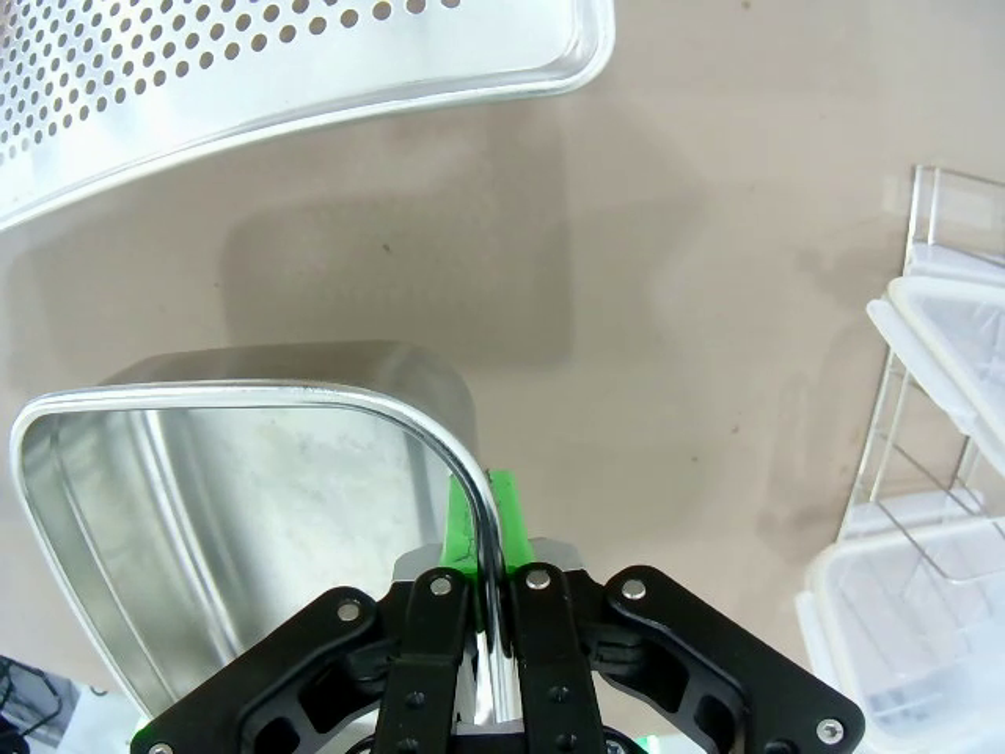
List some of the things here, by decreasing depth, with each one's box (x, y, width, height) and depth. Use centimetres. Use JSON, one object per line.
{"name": "clear plastic container", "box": [807, 522, 198, 230], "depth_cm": 27.7}
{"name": "white wire rack", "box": [821, 167, 184, 584], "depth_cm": 26.6}
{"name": "clear plastic container", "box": [878, 276, 127, 198], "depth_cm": 25.3}
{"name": "perforated metal tray", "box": [0, 0, 614, 229], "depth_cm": 20.2}

